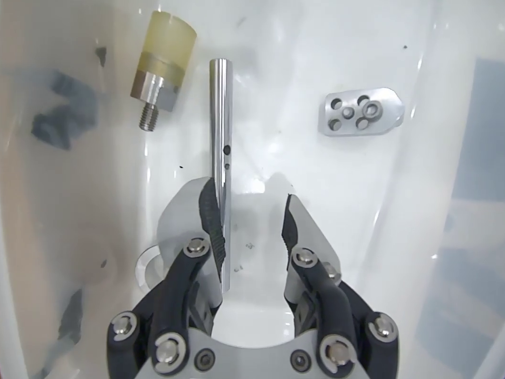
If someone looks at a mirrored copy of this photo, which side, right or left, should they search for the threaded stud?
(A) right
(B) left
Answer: A
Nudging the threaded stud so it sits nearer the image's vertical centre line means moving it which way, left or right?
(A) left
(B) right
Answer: B
